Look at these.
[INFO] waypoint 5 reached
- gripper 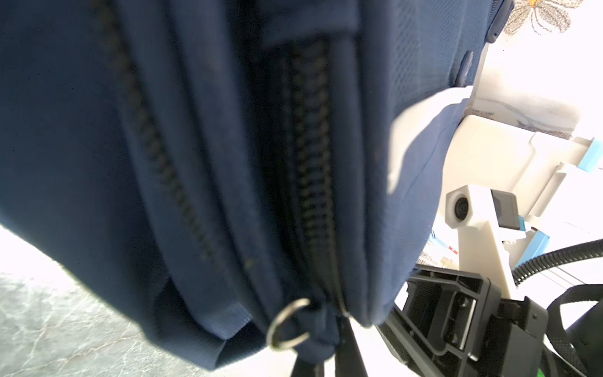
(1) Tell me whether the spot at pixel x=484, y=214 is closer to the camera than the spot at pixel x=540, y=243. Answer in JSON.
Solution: {"estimate": true}
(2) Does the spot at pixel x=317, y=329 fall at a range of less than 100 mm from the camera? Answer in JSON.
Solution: {"estimate": true}
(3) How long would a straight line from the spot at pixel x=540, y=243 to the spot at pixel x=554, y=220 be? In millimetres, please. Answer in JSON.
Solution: {"estimate_mm": 35}
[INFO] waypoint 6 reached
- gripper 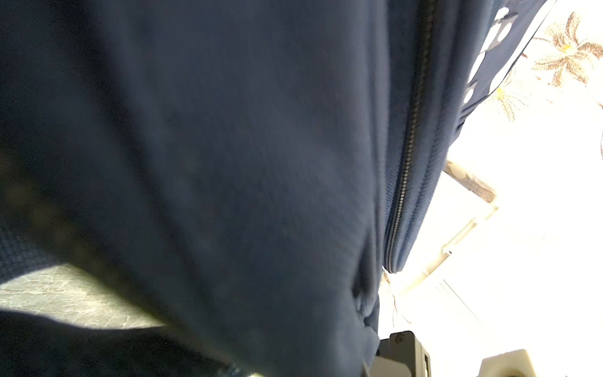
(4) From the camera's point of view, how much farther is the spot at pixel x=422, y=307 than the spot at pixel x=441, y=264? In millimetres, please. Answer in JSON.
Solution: {"estimate_mm": 419}
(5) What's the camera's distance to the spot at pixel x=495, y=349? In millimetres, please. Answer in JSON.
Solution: {"estimate_mm": 752}
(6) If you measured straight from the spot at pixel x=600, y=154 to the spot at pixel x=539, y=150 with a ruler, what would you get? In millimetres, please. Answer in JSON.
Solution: {"estimate_mm": 85}
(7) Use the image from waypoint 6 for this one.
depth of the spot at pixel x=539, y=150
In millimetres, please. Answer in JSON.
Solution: {"estimate_mm": 449}
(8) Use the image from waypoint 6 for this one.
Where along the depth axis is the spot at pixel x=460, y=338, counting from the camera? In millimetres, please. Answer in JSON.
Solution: {"estimate_mm": 793}
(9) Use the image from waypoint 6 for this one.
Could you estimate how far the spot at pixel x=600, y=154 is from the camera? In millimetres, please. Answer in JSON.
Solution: {"estimate_mm": 374}
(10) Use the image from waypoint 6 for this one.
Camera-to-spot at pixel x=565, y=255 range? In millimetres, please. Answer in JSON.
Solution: {"estimate_mm": 490}
